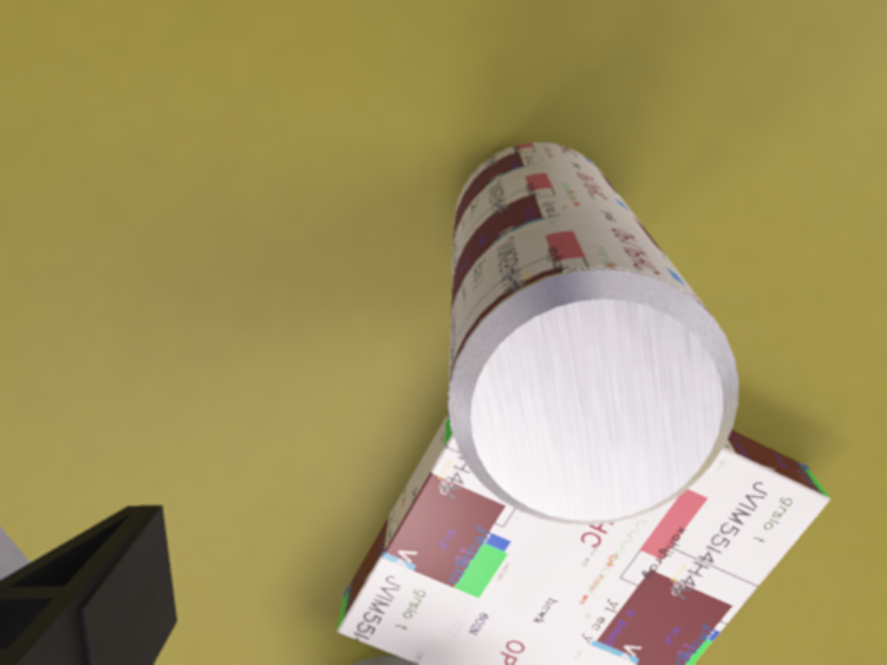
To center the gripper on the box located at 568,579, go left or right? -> Right.
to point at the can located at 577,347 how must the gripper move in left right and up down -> 0.4 inches right, 0.8 inches up.
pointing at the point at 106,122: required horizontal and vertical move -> 4.8 inches left, 2.3 inches up.
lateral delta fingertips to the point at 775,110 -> 3.6 inches right.
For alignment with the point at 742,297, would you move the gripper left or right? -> Right.
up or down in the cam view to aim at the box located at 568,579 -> Down.
